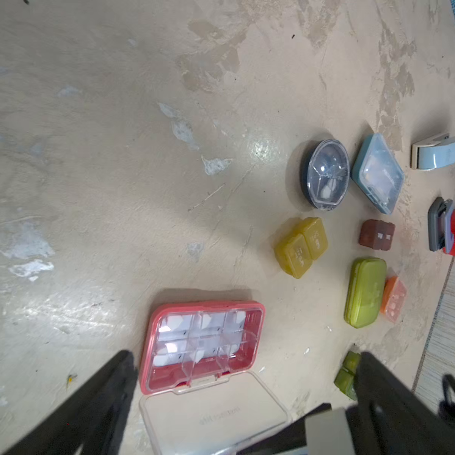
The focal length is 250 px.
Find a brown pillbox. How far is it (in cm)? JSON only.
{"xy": [377, 231], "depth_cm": 35.7}
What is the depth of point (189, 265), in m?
0.211
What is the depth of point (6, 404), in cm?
15.4
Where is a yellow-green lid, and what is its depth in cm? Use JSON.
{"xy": [369, 269], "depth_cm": 36.8}
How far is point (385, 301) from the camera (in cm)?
42.8
